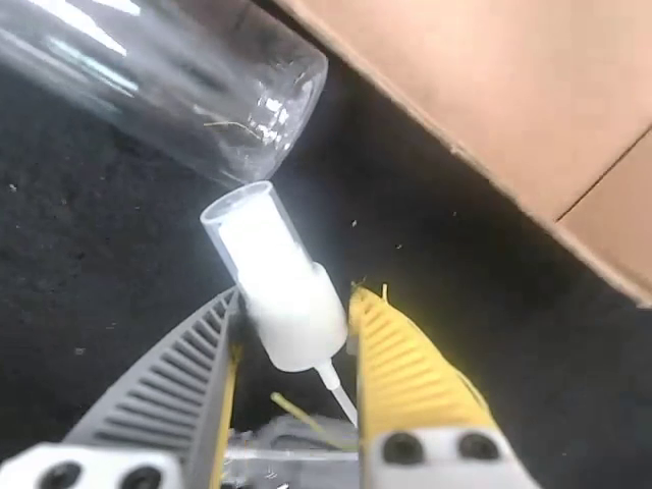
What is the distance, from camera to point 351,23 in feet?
0.47

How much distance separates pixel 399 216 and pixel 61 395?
0.496 feet

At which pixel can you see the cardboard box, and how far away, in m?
[509, 113], 0.162 m

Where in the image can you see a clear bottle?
(174,83)

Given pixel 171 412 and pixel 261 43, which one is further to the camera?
pixel 261 43

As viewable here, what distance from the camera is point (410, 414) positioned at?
0.290ft

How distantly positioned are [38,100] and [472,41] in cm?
13.7

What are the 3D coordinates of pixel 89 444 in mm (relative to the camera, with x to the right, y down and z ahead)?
(-37, 34, 76)

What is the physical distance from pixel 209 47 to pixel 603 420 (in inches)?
9.89

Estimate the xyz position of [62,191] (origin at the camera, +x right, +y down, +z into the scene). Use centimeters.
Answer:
(-8.4, -1.6, 15.5)

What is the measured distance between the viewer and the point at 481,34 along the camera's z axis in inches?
5.92

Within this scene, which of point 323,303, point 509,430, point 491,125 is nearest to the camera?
point 323,303

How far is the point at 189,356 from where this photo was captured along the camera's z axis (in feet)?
0.34

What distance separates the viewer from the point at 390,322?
4.64 inches

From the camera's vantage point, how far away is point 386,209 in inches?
6.70

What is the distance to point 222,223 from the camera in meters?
0.11

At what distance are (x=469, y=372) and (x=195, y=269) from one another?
0.13 m

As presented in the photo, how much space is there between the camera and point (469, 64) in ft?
0.50

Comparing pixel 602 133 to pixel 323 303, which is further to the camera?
pixel 602 133
